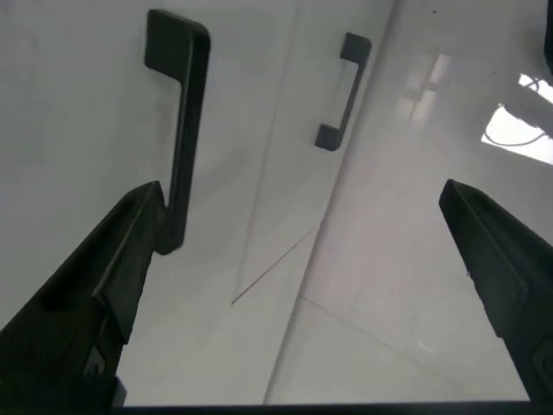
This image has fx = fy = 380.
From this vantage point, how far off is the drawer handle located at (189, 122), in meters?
It's about 0.163 meters away.
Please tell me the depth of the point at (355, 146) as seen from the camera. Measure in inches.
22.4 inches.
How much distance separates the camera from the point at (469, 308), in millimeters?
Somewhere near 550 millimeters.
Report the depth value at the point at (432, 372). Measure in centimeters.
The depth is 60.5 centimeters.
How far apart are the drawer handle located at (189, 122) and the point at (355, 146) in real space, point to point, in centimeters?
Roughly 43.8 centimeters.
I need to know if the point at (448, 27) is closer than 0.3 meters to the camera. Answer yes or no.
No
